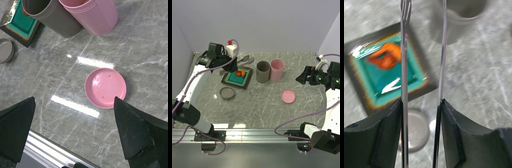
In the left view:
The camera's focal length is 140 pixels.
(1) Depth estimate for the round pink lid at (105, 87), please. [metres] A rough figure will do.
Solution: 0.39 metres
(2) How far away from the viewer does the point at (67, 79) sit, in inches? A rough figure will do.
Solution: 18 inches
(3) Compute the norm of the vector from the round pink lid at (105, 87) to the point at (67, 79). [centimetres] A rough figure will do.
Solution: 13 centimetres
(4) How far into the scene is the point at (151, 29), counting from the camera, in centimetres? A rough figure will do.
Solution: 36 centimetres
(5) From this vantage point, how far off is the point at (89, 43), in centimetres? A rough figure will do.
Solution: 43 centimetres
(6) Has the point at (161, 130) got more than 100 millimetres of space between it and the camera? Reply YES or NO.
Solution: NO
